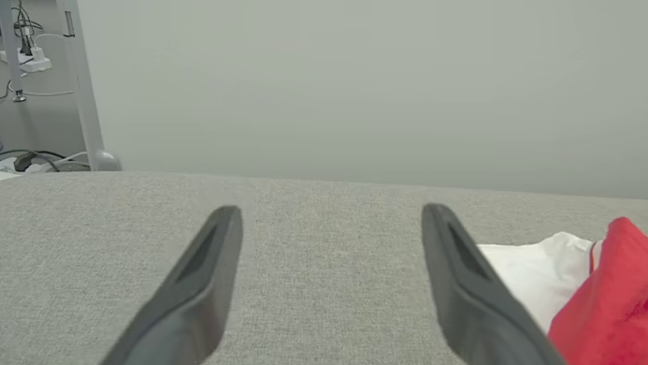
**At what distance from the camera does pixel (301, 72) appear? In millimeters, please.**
around 641 millimeters

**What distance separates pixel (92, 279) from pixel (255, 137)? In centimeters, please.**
around 40.9 centimeters

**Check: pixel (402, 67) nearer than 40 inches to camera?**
yes

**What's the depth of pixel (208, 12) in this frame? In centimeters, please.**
around 60.1 centimeters

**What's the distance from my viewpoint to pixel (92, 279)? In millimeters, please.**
around 315 millimeters

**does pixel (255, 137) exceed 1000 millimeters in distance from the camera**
no

